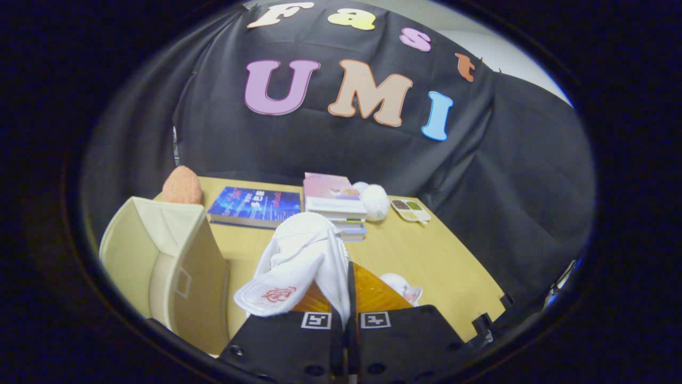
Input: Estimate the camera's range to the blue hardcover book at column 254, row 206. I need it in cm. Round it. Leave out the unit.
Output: 44
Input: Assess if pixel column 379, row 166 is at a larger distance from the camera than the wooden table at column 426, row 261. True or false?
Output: true
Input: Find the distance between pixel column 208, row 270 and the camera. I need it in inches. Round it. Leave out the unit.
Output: 7
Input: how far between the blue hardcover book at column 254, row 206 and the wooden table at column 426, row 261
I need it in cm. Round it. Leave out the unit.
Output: 51
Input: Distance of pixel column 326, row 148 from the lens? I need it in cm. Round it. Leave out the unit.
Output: 72
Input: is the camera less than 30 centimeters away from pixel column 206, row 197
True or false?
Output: false
